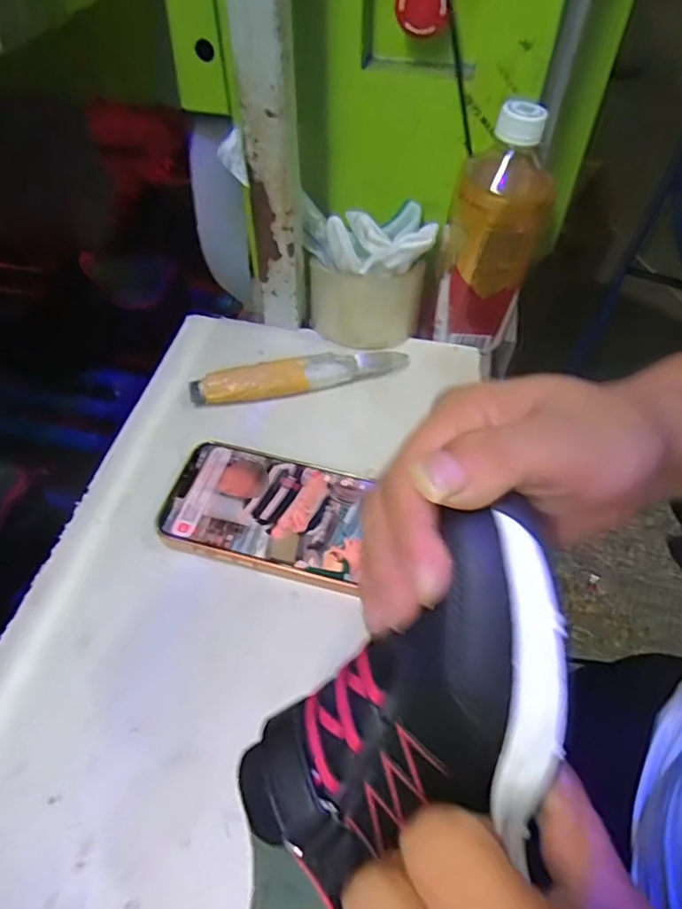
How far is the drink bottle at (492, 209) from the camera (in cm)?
43.8
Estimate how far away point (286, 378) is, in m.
0.433
